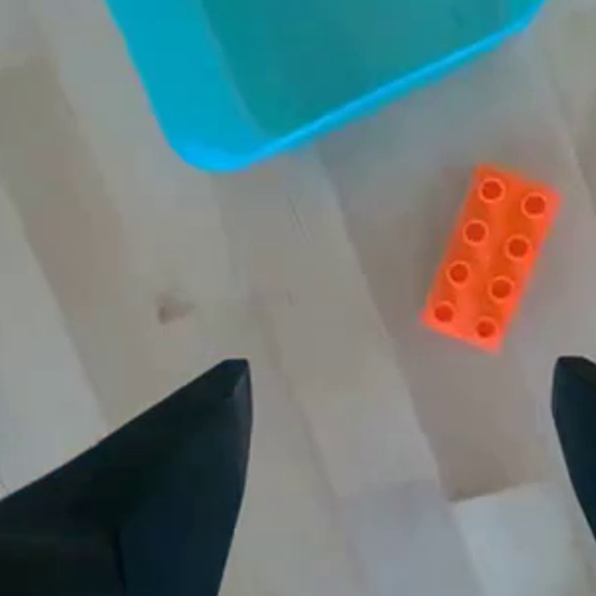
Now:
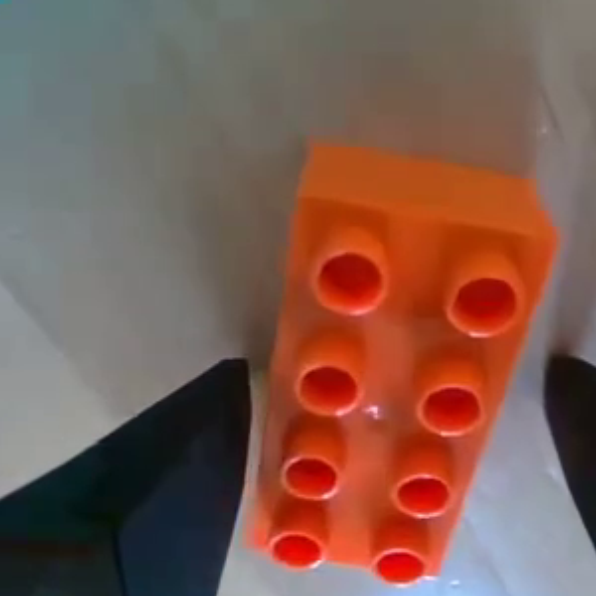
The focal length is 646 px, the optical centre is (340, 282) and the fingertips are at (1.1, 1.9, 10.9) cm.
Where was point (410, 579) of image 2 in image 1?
[489, 335]
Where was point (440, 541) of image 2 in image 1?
[509, 305]
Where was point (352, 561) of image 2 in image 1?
[464, 326]
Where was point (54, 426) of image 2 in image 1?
[340, 293]
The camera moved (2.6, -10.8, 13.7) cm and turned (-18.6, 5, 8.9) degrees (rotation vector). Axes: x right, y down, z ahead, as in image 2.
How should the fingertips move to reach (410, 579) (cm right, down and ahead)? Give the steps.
Same point in image 1: (489, 335)
Lens distortion: small
With the camera's turn undone = (489, 335) rotated by (18.6, -5, -8.9) degrees = (424, 104)
Disparity in y = 104 - 579 = -475 px
Pixels from centre = 104 - 282 = -178 px
Depth = (focal length * move down - pixels from centre * move ahead) / disparity = (646 * (-10.8) - (-178) * 13.7) / (-475) = (-6976.8 - (-2438.6)) / (-475) = -4538.2 / (-475) = 9.6 cm
Right of the camera = (x - centre x) * depth / focal length = (410 - 340) * 9.6 / 646 = 1.0 cm
Down from the camera = (y - centre y) * depth / focal length = (579 - 282) * 9.6 / 646 = 4.4 cm
Offset = (right, down, depth) - fingertips = (1.0, 4.4, 9.6) - (1.1, 1.9, 10.9) = (-0.1, 2.5, -1.3) cm
Would closing now pinch that exact spot? no
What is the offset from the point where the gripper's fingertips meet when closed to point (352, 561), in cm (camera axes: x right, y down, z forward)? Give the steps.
Same point in image 1: (464, 326)
Lens distortion: small
With the camera's turn undone = (464, 326) rotated by (18.6, -5, -8.9) degrees = (398, 98)
Disparity in y = 98 - 561 = -463 px
Pixels from centre = 98 - 282 = -184 px
Depth = (focal length * move down - pixels from centre * move ahead) / disparity = (646 * (-10.8) - (-184) * 13.7) / (-463) = (-6976.8 - (-2520.8)) / (-463) = -4456 / (-463) = 9.6 cm
Right of the camera = (x - centre x) * depth / focal length = (352 - 340) * 9.6 / 646 = 0.2 cm
Down from the camera = (y - centre y) * depth / focal length = (561 - 282) * 9.6 / 646 = 4.1 cm
Offset = (right, down, depth) - fingertips = (0.2, 4.1, 9.6) - (1.1, 1.9, 10.9) = (-0.9, 2.2, -1.3) cm
Would closing now pinch that exact spot? maybe
